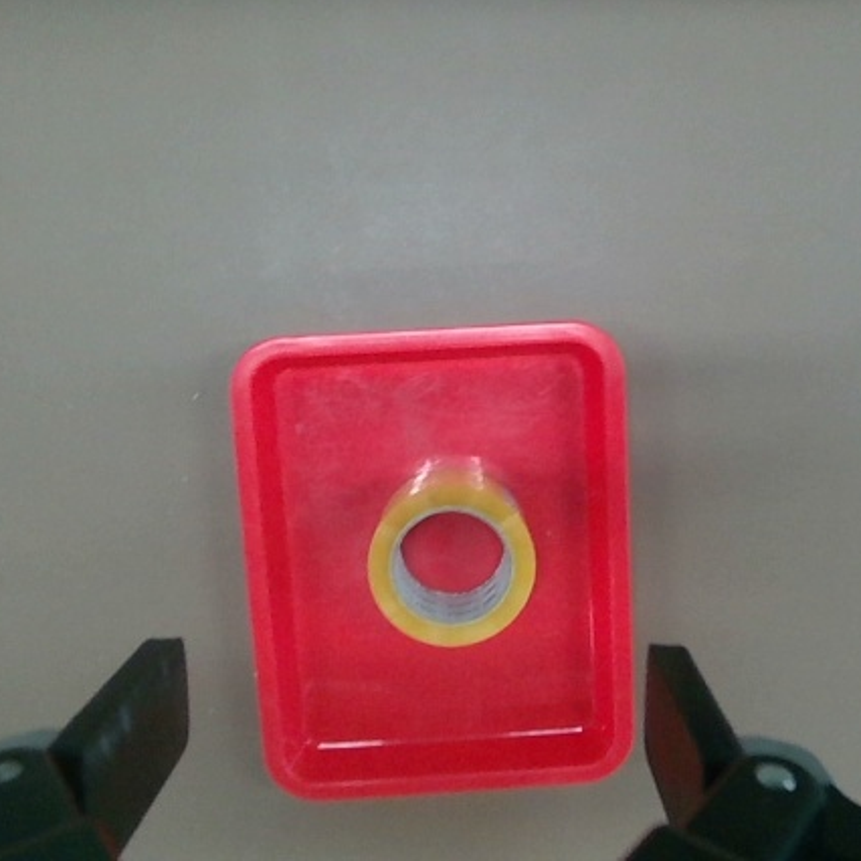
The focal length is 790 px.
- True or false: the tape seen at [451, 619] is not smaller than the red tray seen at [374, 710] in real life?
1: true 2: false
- 2
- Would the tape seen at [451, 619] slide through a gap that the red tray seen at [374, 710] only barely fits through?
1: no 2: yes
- 2
